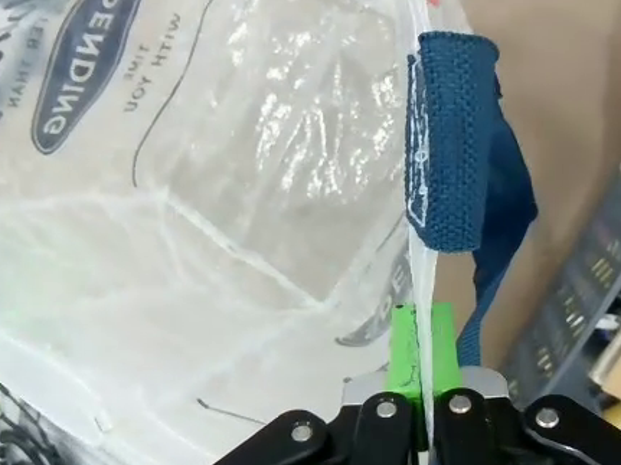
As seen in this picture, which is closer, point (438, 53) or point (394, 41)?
point (438, 53)

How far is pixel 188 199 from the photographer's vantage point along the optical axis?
17.23 inches

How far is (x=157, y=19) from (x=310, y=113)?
0.156 metres

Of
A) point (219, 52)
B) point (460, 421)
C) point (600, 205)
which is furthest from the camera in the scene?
point (219, 52)

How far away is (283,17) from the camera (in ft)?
1.254

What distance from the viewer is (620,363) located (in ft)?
0.966

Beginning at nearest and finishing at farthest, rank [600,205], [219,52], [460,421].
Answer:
[460,421] < [600,205] < [219,52]

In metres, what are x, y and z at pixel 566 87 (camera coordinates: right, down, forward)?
(0.184, -0.106, 0.337)

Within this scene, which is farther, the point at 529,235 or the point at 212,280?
the point at 212,280

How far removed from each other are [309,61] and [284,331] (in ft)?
0.731

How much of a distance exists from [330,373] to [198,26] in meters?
0.309

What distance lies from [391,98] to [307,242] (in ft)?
0.428

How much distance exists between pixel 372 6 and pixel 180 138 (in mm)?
189

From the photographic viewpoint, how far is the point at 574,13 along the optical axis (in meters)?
0.323

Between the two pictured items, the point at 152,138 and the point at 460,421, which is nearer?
the point at 460,421

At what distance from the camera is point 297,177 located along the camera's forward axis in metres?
0.404

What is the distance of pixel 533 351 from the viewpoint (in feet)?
1.081

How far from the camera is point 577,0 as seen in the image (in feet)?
1.051

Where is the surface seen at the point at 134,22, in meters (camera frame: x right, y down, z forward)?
(-0.152, -0.175, 0.400)

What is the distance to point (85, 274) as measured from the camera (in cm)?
47.1

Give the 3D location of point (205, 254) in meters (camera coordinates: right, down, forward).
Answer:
(-0.091, 0.019, 0.444)

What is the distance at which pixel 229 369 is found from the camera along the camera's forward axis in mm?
464

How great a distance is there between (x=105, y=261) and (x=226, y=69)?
20.9cm
